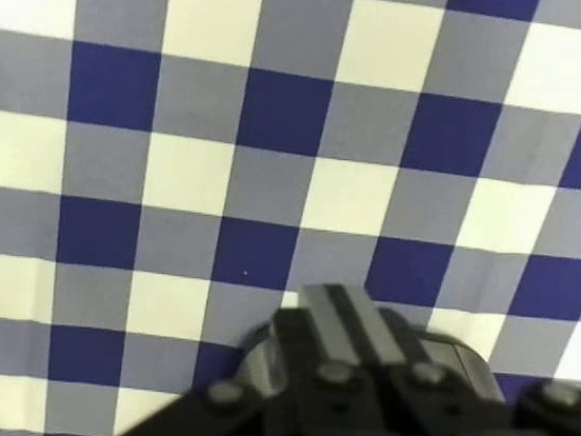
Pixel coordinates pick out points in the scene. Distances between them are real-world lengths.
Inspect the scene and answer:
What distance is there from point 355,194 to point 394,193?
2.2 cm

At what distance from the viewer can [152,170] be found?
1.369 feet

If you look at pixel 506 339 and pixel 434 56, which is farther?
pixel 506 339

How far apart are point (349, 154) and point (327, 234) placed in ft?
0.158

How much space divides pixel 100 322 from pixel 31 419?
8.7 centimetres

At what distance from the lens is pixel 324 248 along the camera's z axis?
0.448 metres

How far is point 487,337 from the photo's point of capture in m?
0.491

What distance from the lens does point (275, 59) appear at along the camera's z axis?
402mm

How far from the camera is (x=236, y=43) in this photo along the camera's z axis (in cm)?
39.6

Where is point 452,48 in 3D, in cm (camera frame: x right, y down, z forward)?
(8.1, -8.6, 41.3)

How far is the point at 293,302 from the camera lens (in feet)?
1.507

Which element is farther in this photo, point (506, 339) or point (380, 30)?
point (506, 339)

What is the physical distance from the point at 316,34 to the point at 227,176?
0.287ft

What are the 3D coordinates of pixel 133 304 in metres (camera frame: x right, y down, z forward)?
(-0.093, 0.051, 0.447)

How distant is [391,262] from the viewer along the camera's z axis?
458 mm

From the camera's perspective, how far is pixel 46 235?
42.5 cm

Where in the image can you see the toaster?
(466, 359)
